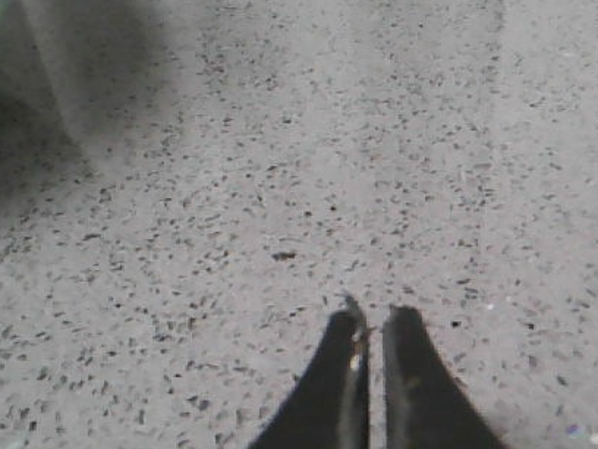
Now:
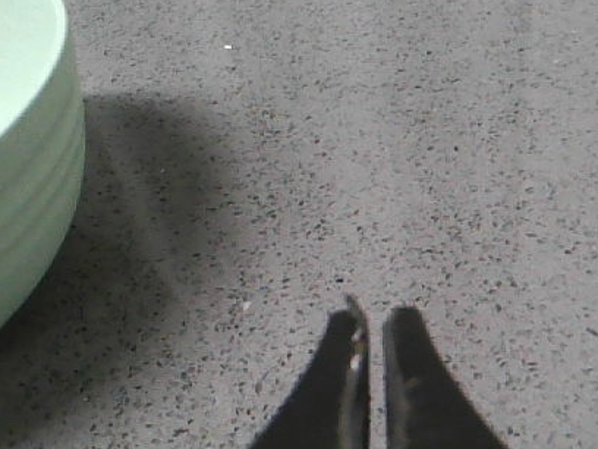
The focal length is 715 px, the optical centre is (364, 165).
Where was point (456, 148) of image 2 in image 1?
[421, 26]
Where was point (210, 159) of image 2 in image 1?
[158, 25]
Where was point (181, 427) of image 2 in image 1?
[92, 233]
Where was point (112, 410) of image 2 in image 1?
[17, 217]
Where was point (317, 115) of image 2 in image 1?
out of view
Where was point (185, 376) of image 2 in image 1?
[104, 192]
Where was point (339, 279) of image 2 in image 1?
[286, 120]
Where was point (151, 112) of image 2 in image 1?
out of view
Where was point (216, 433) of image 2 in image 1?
[132, 239]
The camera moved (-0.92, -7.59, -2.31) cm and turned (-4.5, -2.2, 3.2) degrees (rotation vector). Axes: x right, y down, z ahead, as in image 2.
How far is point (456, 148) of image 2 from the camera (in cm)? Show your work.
In image 1: (421, 26)
Lens distortion: small
Corrected for the turn = (421, 26) rotated by (4.5, 2.2, -3.2) degrees = (440, -38)
Shift in y = -38 - 148 = -186 px
Pixels from centre = -38 - 165 = -203 px
Depth = (focal length · move down - pixels from centre · move ahead) / shift = (715 · (-7.59) - (-203) · (-2.31)) / (-186) = (-5426.85 - 468.93) / (-186) = -5895.78 / (-186) = 31.7 cm
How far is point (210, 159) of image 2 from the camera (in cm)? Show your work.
In image 1: (158, 25)
Lens distortion: small
Corrected for the turn = (158, 25) rotated by (4.5, 2.2, -3.2) degrees = (175, -21)
Shift in y = -21 - 159 = -180 px
Pixels from centre = -21 - 165 = -186 px
Depth = (focal length · move down - pixels from centre · move ahead) / shift = (715 · (-7.59) - (-186) · (-2.31)) / (-180) = (-5426.85 - 429.66) / (-180) = -5856.51 / (-180) = 32.5 cm
